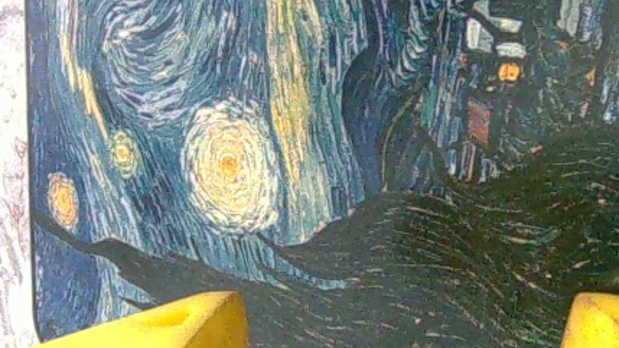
Question: In this wrist-cam shot, is the painted box @ <297, 48> right of the fingers?
(A) No
(B) Yes
Answer: (A) No

Question: Which vertical adjustment, up or down in the camera picture, aims the jaws straight at the painted box @ <297, 48>?
(A) up
(B) down
Answer: (A) up

Question: how far do I still have to push forward to be even with the painted box @ <297, 48>
(A) 2 centimeters
(B) 4 centimeters
(C) 6 centimeters
(D) 3 centimeters
Answer: (B) 4 centimeters

